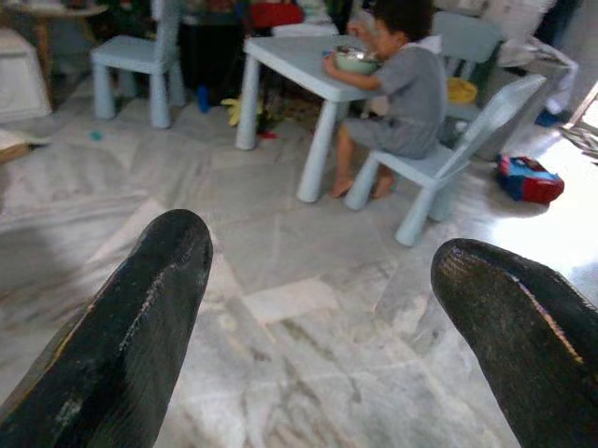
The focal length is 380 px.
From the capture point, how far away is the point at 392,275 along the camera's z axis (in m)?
1.250

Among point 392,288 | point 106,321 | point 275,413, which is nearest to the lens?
point 106,321

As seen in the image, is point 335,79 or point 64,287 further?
point 335,79

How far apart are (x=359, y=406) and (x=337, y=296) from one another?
1.044 feet

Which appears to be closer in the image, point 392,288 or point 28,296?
point 28,296

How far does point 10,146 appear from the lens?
4.067 feet

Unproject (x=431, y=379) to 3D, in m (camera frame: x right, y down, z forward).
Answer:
(0.342, 0.401, 1.007)

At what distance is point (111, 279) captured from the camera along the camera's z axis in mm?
70

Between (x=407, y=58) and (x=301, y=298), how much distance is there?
2.589 feet

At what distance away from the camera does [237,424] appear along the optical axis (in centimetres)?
83.0

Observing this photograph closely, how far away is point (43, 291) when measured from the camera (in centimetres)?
94.8

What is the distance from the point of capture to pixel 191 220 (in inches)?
3.72

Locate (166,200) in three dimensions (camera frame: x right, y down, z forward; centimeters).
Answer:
(-45.6, -9.4, 127.8)

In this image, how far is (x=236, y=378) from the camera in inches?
35.36

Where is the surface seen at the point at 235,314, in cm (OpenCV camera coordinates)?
(-17.7, 23.1, 102.1)

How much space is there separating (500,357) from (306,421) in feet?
2.920

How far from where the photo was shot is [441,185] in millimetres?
1275

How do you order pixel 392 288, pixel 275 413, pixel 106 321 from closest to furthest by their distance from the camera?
pixel 106 321 → pixel 275 413 → pixel 392 288

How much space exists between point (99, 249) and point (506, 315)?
1177 mm

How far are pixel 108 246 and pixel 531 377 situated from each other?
118.2 cm

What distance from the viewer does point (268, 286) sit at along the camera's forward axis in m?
1.112

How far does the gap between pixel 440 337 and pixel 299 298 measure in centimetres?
42.9

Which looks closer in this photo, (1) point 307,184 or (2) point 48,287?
(2) point 48,287
